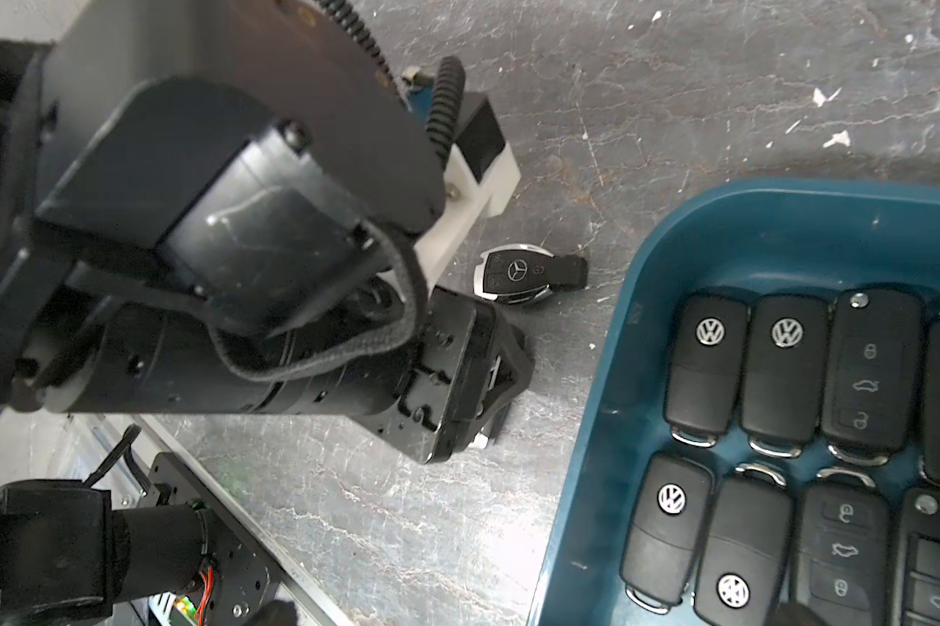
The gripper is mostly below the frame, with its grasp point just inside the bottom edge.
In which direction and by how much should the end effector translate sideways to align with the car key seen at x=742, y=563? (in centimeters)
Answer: right: 9cm
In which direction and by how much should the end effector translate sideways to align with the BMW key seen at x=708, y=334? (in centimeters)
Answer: right: 8cm
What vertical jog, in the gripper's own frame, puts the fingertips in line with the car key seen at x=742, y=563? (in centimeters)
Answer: down: 9cm
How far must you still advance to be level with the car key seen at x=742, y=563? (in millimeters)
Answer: 87mm
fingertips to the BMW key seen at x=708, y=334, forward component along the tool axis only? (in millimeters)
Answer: 149mm
